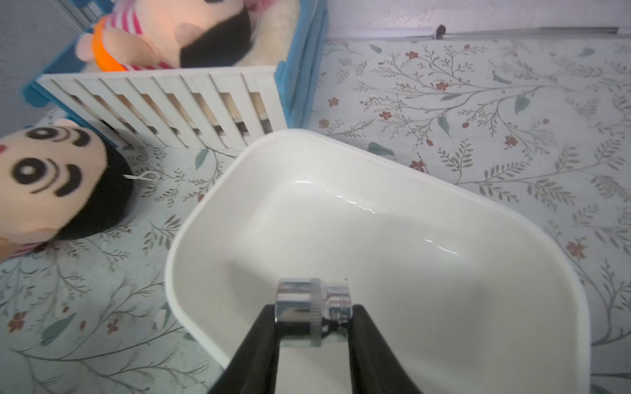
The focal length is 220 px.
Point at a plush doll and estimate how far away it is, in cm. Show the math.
Location: (64, 185)
Edges: (66, 126), (66, 239)
Span in the image = 239 - 126 = 113 px
Physical span ≈ 10.7 cm
Depth = focal length · physical span / span in the image = 220 · 10.7 / 113 = 20.8 cm
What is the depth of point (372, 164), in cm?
18.4
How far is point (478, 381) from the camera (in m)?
0.157
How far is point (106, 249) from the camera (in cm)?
25.2
